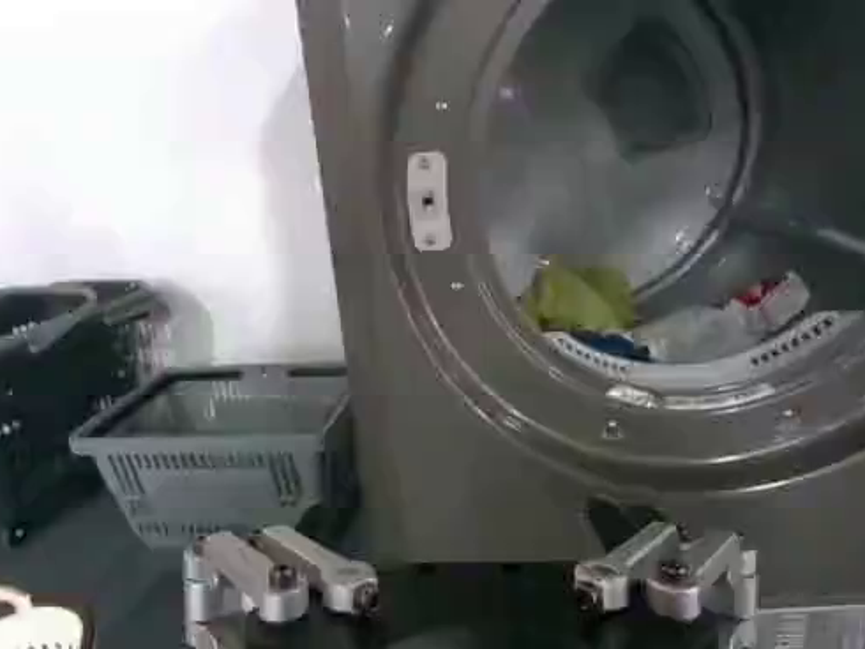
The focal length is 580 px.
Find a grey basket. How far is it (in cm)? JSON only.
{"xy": [219, 448], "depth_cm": 8.8}
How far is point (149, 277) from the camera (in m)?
0.134
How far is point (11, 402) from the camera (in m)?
0.100
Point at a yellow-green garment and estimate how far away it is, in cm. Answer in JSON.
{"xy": [576, 298], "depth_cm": 11.4}
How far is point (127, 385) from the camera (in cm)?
12.3
